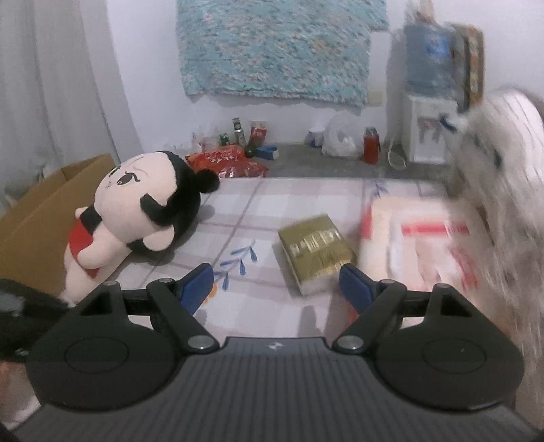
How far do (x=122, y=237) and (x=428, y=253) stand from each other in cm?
30.4

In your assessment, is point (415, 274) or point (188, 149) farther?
point (188, 149)

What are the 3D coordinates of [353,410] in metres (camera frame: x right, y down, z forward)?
(0.015, 0.038, 0.033)

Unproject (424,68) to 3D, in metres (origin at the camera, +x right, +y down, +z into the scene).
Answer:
(0.848, -0.762, 1.081)

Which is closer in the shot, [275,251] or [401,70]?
[275,251]

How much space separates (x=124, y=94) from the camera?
1.207 meters

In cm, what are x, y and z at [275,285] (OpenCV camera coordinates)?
(0.3, 7.7, 23.4)

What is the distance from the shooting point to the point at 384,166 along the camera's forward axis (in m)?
1.326

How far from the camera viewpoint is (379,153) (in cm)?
145.2

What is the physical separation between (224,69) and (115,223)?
1.639 m

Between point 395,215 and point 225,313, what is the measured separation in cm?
17.8

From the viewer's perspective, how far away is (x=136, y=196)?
0.249 m

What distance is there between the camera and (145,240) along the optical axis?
263 millimetres

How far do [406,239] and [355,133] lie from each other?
150.3cm

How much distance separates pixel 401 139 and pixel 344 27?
836mm

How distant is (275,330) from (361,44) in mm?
1703

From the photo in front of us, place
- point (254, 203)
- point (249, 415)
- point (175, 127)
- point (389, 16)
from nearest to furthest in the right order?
point (249, 415)
point (254, 203)
point (389, 16)
point (175, 127)

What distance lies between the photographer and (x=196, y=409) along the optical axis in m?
0.033

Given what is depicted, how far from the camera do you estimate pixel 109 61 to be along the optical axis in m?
1.097

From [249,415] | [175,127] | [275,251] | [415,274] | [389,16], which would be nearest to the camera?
[249,415]

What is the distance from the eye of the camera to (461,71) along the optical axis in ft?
3.212

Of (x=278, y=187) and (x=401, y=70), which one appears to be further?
(x=401, y=70)

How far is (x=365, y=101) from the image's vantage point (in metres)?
1.503
